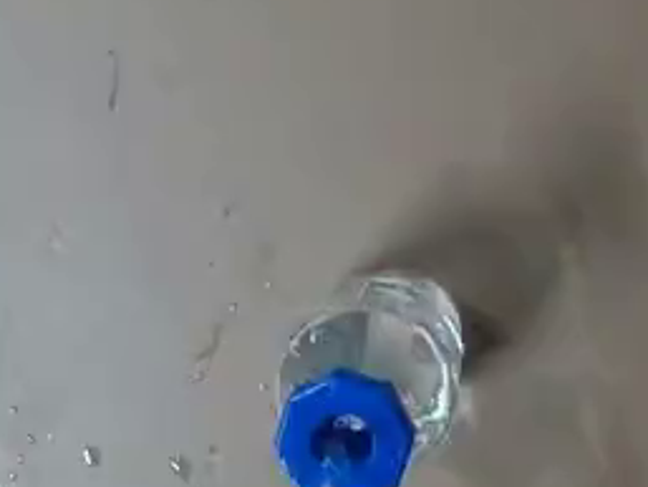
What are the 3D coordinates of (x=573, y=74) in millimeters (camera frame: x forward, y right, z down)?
(325, 83, -56)

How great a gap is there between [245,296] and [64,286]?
67mm

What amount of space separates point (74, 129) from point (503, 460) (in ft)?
0.633

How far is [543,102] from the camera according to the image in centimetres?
32.7

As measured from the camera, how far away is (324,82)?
33.7 centimetres

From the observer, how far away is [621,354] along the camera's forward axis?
33.6 centimetres

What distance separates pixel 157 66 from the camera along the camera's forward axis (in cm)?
34.5

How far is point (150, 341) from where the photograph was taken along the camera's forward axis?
36.2cm

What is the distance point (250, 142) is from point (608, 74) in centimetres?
12.3

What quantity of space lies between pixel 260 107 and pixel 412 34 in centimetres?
5.7

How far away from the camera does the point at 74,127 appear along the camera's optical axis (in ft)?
1.159

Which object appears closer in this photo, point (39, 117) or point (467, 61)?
point (467, 61)

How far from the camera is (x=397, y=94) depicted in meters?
0.334

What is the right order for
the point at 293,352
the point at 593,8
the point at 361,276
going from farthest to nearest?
the point at 361,276 > the point at 593,8 > the point at 293,352

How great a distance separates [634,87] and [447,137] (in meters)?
0.064

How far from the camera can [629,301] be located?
33.3 centimetres

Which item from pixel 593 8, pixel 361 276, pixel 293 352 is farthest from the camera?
pixel 361 276

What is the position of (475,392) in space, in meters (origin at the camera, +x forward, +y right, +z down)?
(0.346, 0.055, 0.054)

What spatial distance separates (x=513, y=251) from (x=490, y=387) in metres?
0.050

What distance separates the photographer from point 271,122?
0.342 m

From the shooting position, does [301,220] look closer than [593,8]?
No

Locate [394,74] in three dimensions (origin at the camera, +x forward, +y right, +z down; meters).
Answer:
(0.333, 0.024, -0.056)
